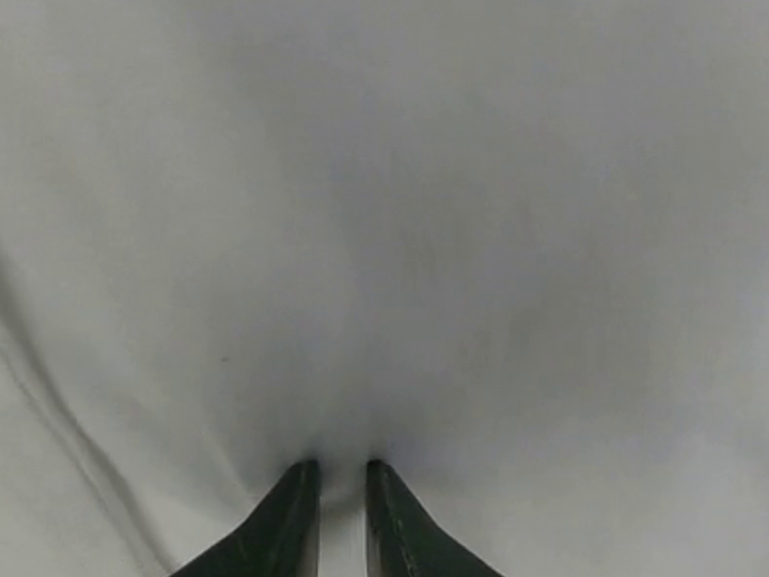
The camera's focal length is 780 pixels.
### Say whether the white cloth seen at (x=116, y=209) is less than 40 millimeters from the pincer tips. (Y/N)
N

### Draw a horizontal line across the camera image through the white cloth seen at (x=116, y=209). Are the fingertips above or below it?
below

